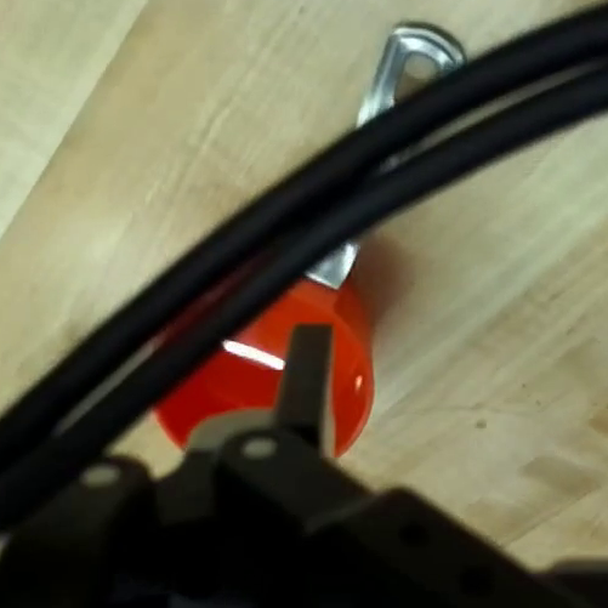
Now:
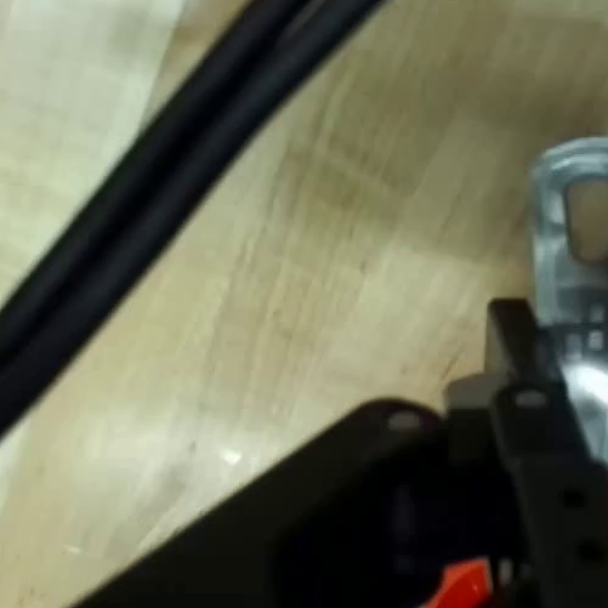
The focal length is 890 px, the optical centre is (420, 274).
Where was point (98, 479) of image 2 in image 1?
[20, 321]
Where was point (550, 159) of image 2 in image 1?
hidden
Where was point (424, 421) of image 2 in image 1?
on the gripper
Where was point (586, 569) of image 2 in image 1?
on the gripper
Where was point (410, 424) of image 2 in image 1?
on the gripper
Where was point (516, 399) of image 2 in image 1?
on the gripper
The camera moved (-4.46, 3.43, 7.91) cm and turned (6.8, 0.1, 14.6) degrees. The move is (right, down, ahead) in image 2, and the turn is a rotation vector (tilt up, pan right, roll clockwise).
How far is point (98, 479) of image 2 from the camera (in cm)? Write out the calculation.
In image 1: (20, 321)
Lens distortion: small
With the camera's turn undone = (20, 321) rotated by (-6.8, -0.1, -14.6) degrees = (49, 529)
Shift in y = 529 - 479 = 50 px
Pixels from centre = 529 - 274 = 255 px
Depth = (focal length * move down - pixels from centre * move ahead) / shift = (890 * 3.43 - 255 * 7.91) / 50 = (3052.7 - 2017.05) / 50 = 1035.65 / 50 = 20.7 cm
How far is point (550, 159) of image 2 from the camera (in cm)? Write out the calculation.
In image 1: hidden, so can't triangulate
Estimated depth ≈ 15.8 cm
